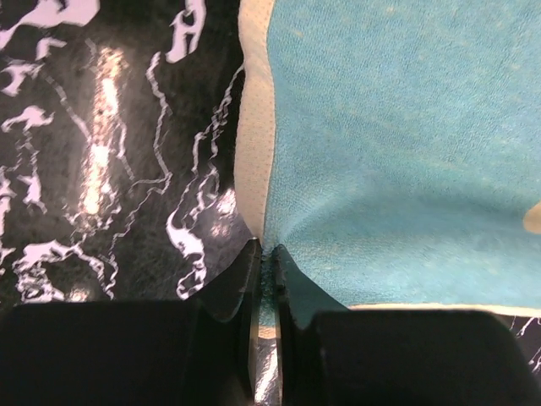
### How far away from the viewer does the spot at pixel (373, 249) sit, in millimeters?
Around 170 millimeters.

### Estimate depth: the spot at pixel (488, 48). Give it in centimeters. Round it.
Around 16 centimeters.

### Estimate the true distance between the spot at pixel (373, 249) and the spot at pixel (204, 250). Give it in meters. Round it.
Around 0.10 meters.

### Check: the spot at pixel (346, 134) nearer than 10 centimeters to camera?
No.

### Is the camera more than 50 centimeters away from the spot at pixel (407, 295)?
No.

